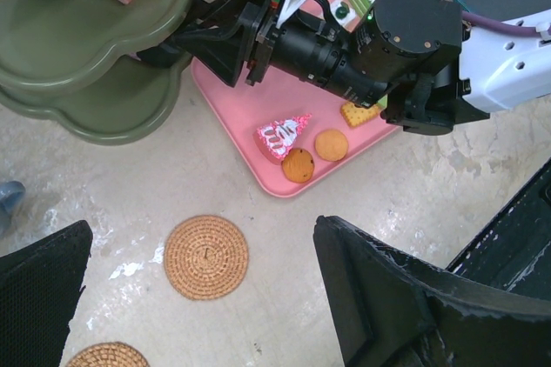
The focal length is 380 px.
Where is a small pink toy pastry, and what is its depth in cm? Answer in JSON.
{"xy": [278, 134], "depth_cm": 44.0}
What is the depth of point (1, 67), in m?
0.325
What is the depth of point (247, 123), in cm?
47.9
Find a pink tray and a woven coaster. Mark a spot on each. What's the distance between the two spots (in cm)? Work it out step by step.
Pink tray: pixel (246, 106), depth ≈ 48.3 cm
Woven coaster: pixel (205, 249), depth ≈ 44.4 cm
Difference across the image ≈ 18.2 cm
Depth difference = 48.3 − 44.4 = 3.9 cm
Total distance = √(difference across the image² + depth difference²) = √(18.2² + 3.9²) = 18.6 cm
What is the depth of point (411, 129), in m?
0.346
